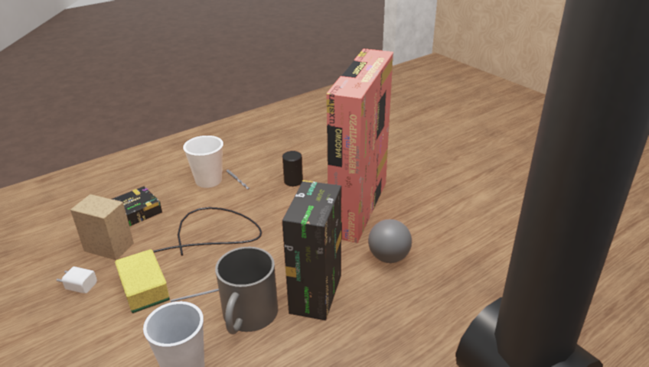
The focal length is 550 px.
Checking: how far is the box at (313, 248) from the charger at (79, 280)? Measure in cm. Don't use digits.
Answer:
Thirty-eight centimetres.
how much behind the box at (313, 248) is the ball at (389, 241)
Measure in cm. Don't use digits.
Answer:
Thirteen centimetres.
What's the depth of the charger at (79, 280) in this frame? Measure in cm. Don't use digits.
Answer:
Eighty-four centimetres.
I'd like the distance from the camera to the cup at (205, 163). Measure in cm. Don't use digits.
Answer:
One hundred six centimetres.
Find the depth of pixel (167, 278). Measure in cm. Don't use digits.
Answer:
Eighty-eight centimetres.
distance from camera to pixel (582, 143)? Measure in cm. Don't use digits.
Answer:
Forty-two centimetres.
